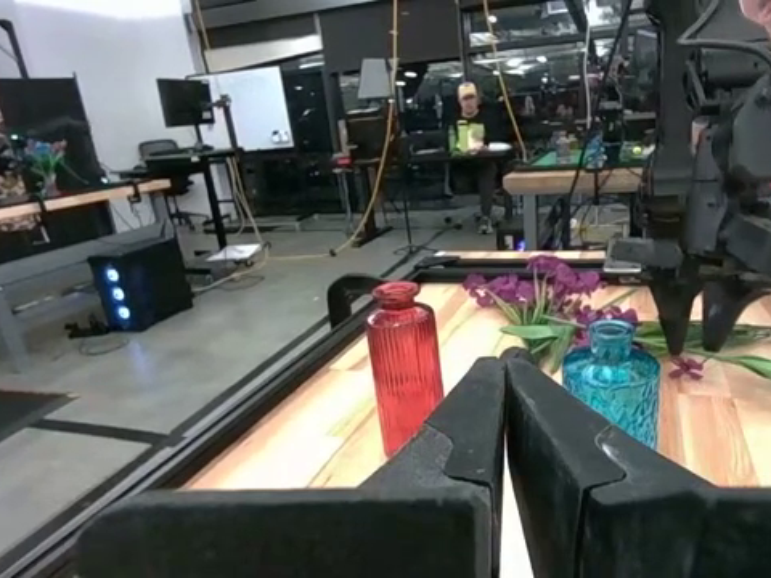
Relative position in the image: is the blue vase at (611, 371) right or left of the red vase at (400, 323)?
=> right
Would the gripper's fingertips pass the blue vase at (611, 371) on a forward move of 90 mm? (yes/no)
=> No
